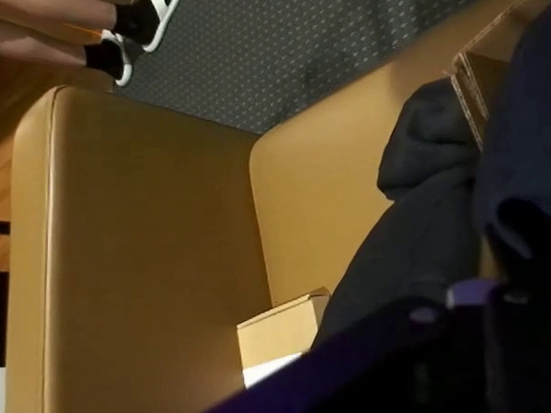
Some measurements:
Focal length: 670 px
distance from camera to the surface at (258, 274) (m): 0.85
farther target (the surface at (66, 141), the surface at (373, 281)): surface at (66, 141)
estimated 3D distance, the surface at (143, 15) to the surface at (490, 362) (m): 2.15
camera range to the surface at (80, 345) (m): 0.69
closest between the surface at (490, 362) and the surface at (309, 67): surface at (490, 362)
the surface at (143, 15) camera distance (m): 2.12
